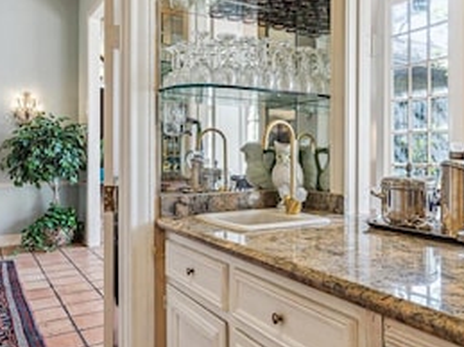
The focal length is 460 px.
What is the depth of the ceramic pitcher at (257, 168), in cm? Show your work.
Edges: (256, 141), (256, 189)
Actual size ≈ 21.4 cm
Size in the image = 189 − 141 = 48 px
Depth = focal length × actual size ÷ size in the image = 460 × 21.4 ÷ 48 = 205.1 cm
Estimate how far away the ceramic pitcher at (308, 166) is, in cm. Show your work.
Edges: (306, 133), (311, 191)
Actual size ≈ 25.9 cm
Size in the image = √((311 − 306)² + (191 − 133)²) = 58 px
Depth = focal length × actual size ÷ size in the image = 460 × 25.9 ÷ 58 = 205.4 cm
